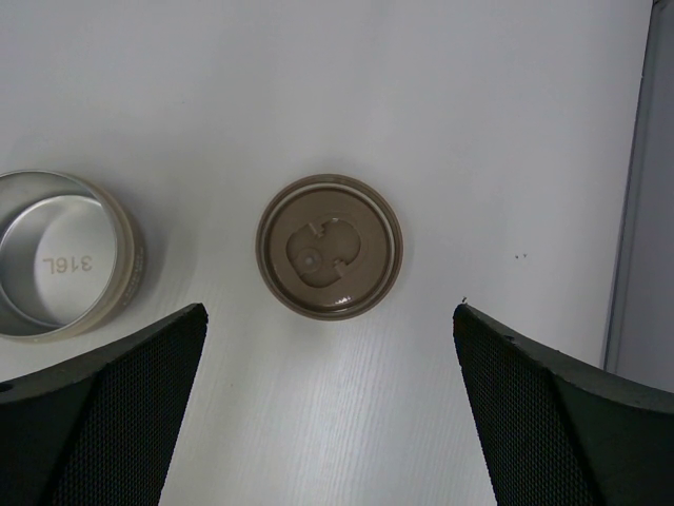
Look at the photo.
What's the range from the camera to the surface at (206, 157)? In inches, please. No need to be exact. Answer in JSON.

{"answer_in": 13}

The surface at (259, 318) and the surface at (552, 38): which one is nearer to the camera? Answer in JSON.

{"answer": "surface at (259, 318)"}

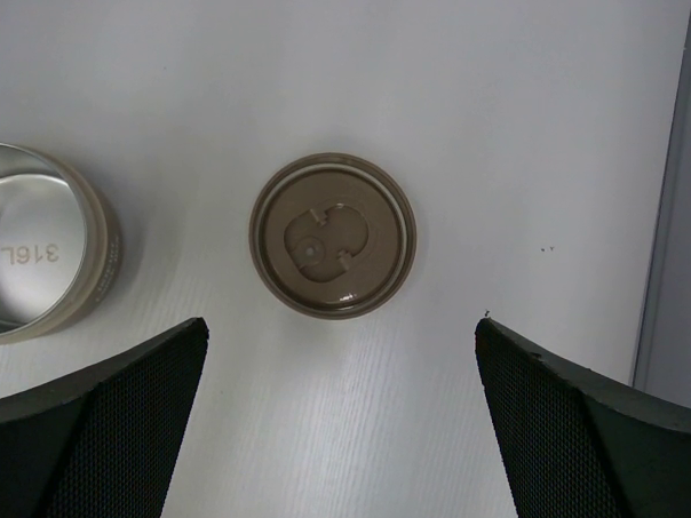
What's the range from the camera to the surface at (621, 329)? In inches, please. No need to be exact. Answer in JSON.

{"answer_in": 14}

